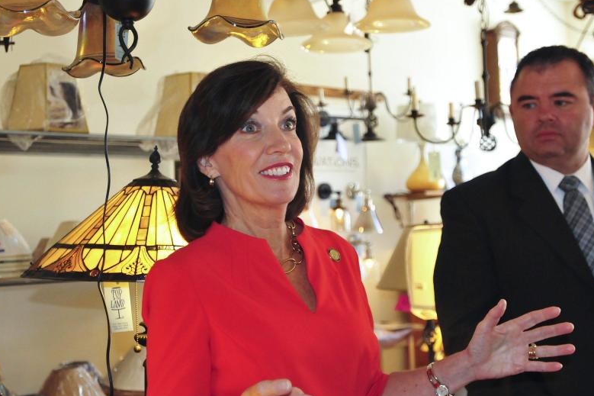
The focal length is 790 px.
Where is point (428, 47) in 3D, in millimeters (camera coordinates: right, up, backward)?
(1023, 1166, -6133)

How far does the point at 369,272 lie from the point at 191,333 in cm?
411

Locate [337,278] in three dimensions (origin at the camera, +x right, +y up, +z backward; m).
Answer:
(0.09, -0.18, -1.74)

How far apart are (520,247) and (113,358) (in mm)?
2605

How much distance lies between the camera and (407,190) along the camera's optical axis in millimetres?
5941

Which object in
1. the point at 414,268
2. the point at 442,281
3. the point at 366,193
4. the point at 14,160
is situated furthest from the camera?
the point at 366,193

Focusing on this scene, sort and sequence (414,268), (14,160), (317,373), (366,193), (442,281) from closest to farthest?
(317,373) → (442,281) → (414,268) → (14,160) → (366,193)

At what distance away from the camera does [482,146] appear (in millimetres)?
3656

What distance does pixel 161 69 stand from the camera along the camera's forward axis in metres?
4.45

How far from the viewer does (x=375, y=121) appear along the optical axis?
203 inches

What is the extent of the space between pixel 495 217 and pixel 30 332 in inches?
101

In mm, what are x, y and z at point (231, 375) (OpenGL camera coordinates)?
(-123, -334, -1478)

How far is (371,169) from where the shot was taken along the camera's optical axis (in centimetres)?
574

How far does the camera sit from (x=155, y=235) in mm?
1862

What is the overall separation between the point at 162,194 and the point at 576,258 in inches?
43.6

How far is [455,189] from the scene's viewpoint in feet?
7.48

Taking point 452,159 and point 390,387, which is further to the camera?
point 452,159

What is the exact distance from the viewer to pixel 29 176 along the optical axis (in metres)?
3.90

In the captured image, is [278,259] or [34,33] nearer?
[278,259]

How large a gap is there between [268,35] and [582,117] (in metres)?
1.03

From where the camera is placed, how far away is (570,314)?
2.11 meters

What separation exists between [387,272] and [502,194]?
1664mm

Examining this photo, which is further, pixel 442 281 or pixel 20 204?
pixel 20 204
